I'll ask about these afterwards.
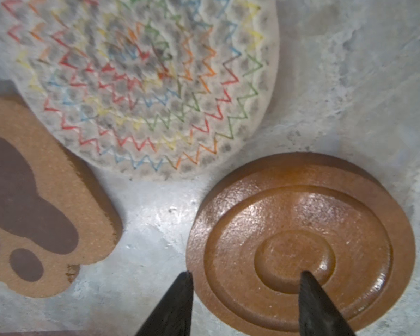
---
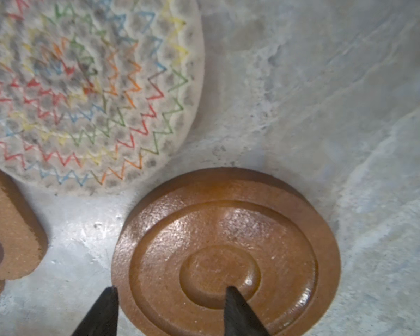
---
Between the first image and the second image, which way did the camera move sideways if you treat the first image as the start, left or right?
right
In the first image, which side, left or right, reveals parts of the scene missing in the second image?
left
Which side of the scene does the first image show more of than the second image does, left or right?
left
